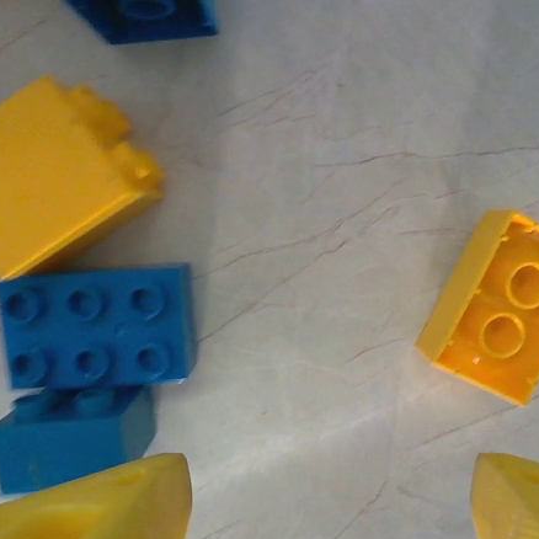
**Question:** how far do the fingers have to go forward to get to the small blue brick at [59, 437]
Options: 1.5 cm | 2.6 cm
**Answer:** 2.6 cm

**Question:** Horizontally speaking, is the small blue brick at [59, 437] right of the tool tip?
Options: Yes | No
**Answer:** No

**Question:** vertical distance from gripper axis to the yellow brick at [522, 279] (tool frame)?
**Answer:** 1.5 cm up

